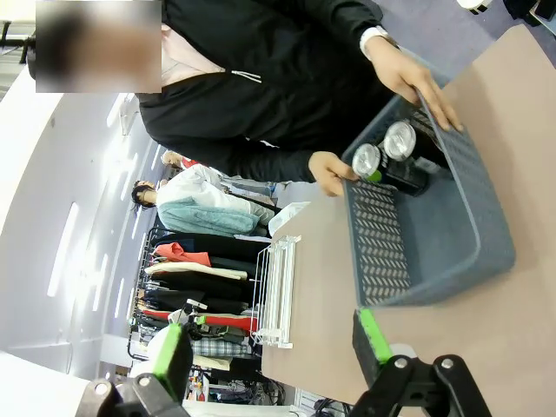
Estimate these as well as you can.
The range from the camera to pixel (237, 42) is 532 mm.
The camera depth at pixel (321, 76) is 600 mm.
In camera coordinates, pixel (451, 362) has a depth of 83 mm.
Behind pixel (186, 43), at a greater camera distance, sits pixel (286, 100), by 93 mm.
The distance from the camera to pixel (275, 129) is 668 mm.
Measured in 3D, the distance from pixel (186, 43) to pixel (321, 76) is 277 mm.
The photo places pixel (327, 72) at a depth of 599 mm.
